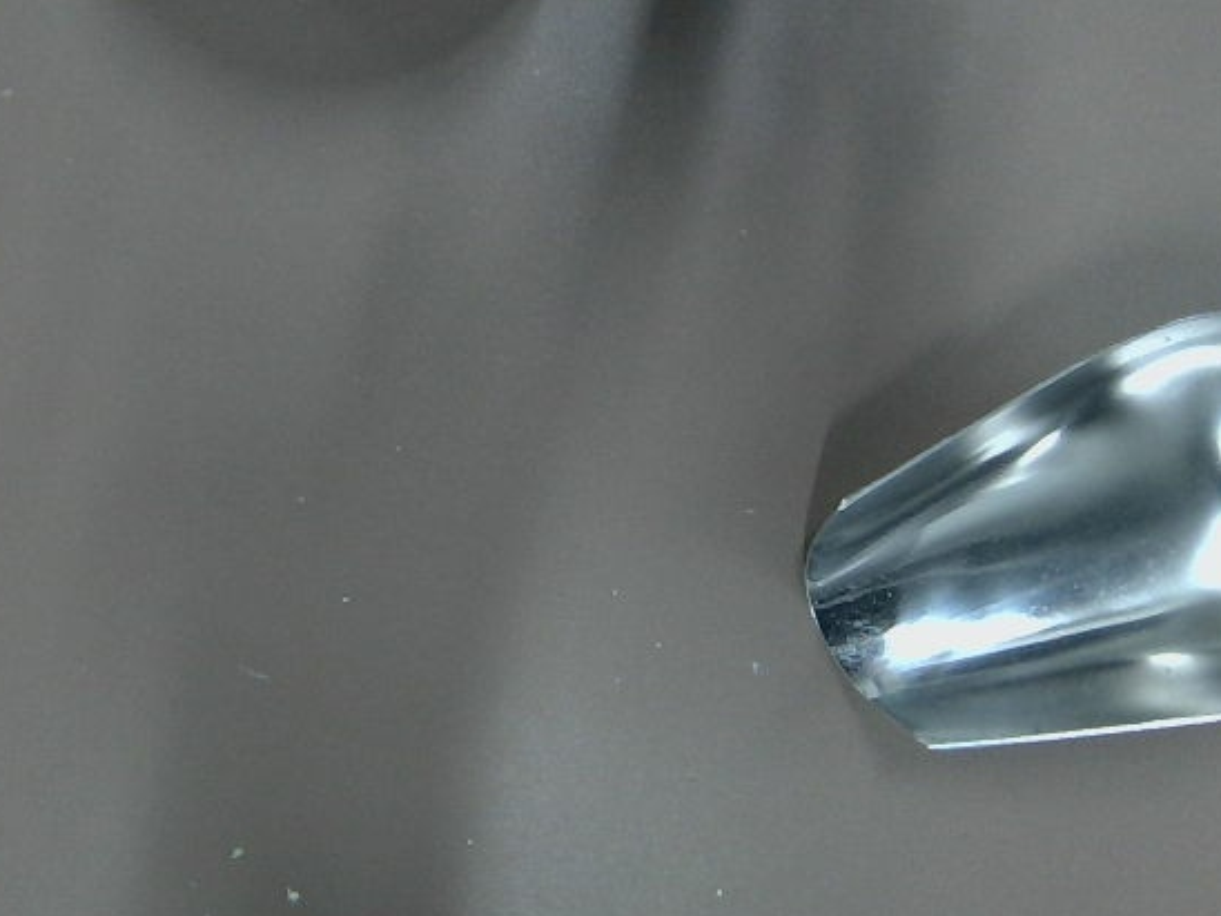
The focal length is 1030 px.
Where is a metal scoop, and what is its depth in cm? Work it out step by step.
Location: (1041, 580)
Endpoints: (1024, 395), (1055, 739)
Size in the image = sqrt((1055 - 1024)**2 + (739 - 395)**2) = 345 px
Physical size ~ 8.9 cm
Distance from the camera = focal length * physical size / size in the image = 1030 * 8.9 / 345 = 26.6 cm
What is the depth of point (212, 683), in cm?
28.8
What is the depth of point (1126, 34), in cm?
28.8
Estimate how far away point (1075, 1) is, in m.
0.288
